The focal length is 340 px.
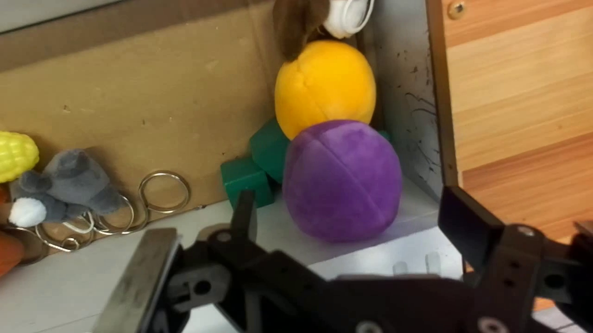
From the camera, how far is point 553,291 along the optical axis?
10.6cm

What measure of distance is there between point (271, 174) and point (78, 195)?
5.11 inches

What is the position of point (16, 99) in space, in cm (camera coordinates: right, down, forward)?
(-18.4, -4.5, 22.3)

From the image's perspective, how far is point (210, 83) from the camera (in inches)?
9.53

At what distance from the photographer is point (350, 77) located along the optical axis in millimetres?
199

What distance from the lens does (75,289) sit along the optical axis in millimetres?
215

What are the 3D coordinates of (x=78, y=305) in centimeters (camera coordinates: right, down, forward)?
(-12.8, 8.2, 20.0)

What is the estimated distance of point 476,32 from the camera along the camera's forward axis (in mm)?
156

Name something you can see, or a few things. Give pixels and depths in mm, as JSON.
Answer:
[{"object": "wooden counter", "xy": [518, 102], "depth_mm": 171}, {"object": "yellow ball", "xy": [326, 85], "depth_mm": 197}, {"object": "purple plush toy", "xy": [343, 181], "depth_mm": 167}]

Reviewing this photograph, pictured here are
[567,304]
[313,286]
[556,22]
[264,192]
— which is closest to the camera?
[313,286]

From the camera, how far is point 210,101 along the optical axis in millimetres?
248

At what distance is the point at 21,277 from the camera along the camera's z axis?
0.24 meters

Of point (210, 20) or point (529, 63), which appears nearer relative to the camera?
point (529, 63)

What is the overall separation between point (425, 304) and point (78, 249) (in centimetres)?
26.7

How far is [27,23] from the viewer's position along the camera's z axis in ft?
0.67

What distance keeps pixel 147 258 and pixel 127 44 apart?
177 mm

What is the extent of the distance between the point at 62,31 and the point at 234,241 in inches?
7.74

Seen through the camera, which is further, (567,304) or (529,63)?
(529,63)
